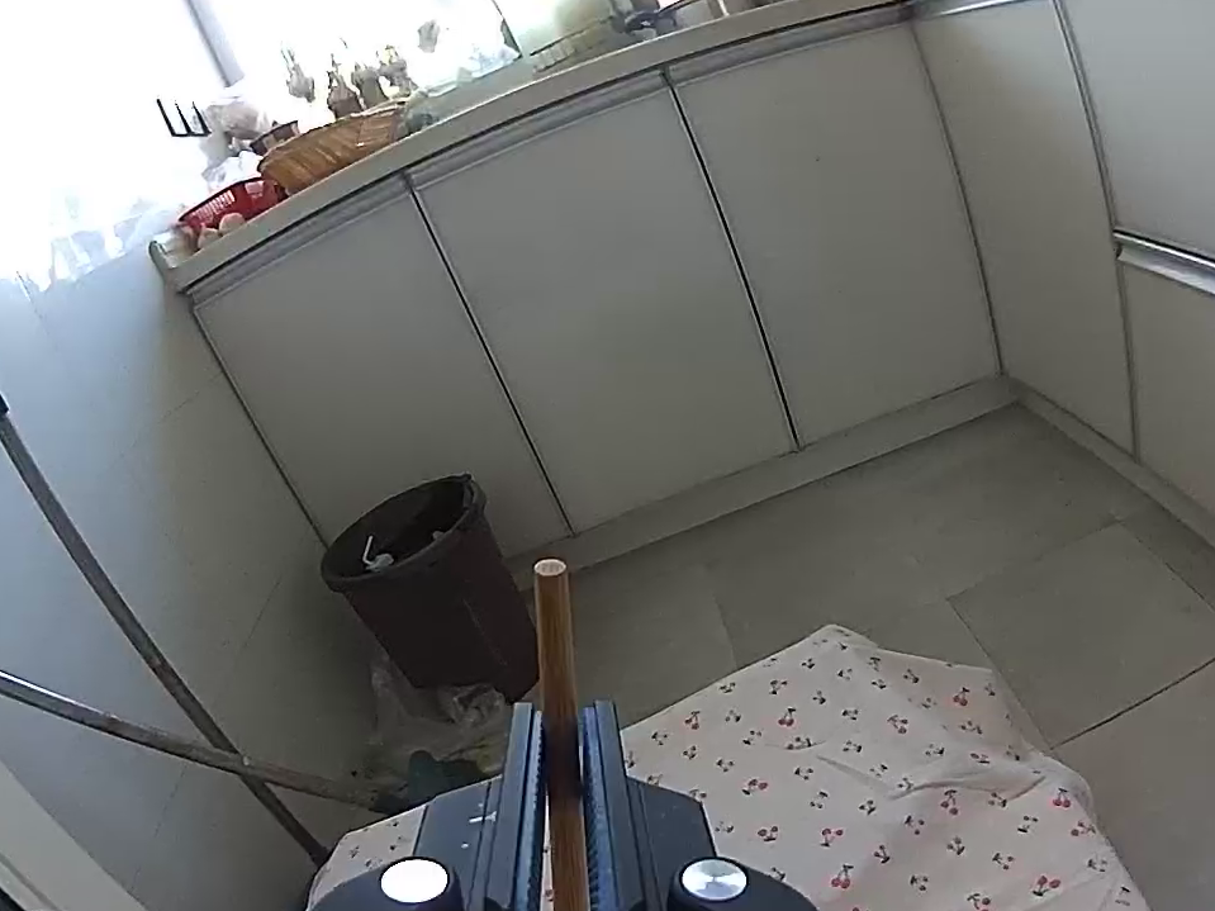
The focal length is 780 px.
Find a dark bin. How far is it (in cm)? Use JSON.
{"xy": [440, 607], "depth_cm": 103.6}
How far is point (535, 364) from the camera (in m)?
1.168
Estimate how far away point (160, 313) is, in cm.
101.7
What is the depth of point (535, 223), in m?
1.064
